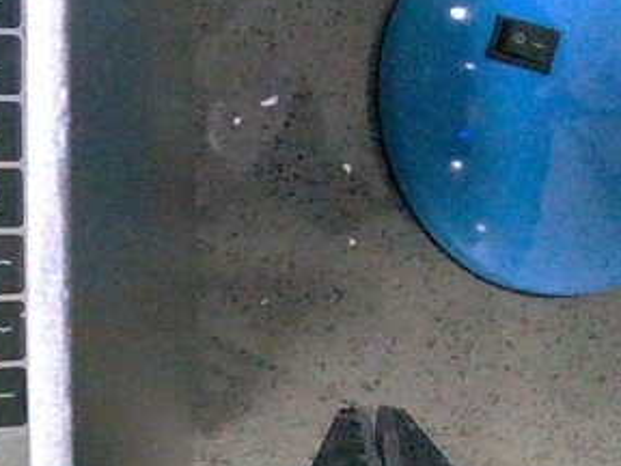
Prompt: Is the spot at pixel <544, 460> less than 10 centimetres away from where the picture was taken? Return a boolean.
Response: False

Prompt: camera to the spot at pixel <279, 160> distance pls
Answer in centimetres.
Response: 28.1 centimetres or so.

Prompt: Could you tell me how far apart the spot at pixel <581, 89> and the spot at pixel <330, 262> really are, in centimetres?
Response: Around 10.1 centimetres.

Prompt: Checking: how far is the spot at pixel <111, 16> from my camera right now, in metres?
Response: Estimated at 0.105 metres.

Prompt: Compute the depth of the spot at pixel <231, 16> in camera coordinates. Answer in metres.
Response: 0.276 metres.

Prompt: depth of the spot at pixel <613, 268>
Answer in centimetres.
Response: That's 31.1 centimetres.

